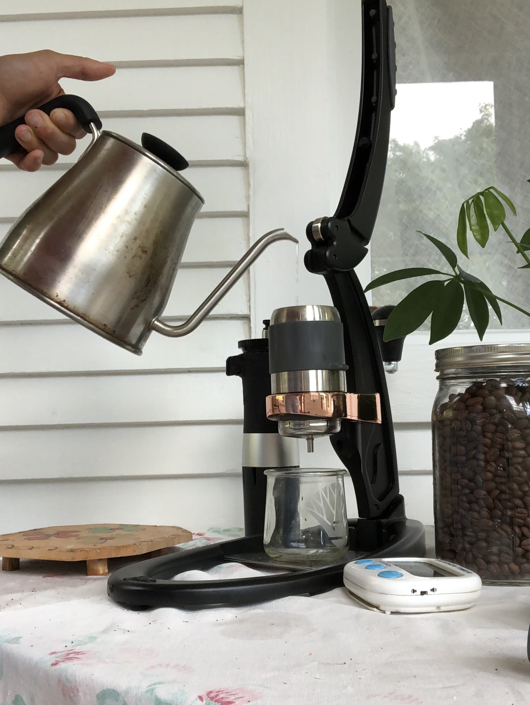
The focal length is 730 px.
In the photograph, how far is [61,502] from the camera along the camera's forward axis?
4.19 ft

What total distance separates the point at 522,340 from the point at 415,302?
0.55 m

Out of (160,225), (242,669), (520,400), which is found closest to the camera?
(242,669)

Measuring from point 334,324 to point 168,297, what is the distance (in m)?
0.32

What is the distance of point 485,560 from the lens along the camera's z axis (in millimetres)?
690

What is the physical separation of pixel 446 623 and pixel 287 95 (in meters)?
1.00

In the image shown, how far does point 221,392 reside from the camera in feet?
4.18

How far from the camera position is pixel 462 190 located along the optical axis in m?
1.34

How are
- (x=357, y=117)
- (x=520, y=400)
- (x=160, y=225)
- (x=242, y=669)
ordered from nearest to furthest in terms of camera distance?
1. (x=242, y=669)
2. (x=520, y=400)
3. (x=160, y=225)
4. (x=357, y=117)

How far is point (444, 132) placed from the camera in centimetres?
135

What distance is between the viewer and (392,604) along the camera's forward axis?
57 centimetres

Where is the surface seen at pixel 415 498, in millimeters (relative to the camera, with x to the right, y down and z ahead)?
(263, 255, 1253)

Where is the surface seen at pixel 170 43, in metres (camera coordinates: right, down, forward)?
(-0.17, -0.55, 1.31)

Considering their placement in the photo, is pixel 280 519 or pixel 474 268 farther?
pixel 474 268

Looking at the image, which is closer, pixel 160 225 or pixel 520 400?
pixel 520 400

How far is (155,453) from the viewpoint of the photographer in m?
1.28

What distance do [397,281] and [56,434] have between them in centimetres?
65

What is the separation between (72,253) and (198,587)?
378mm

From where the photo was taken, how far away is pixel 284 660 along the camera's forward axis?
0.47 m

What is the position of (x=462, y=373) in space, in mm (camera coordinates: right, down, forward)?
(199, 22, 727)

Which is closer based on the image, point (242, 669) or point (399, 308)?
point (242, 669)

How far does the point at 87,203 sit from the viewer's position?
79cm

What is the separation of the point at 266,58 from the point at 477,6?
0.41 metres
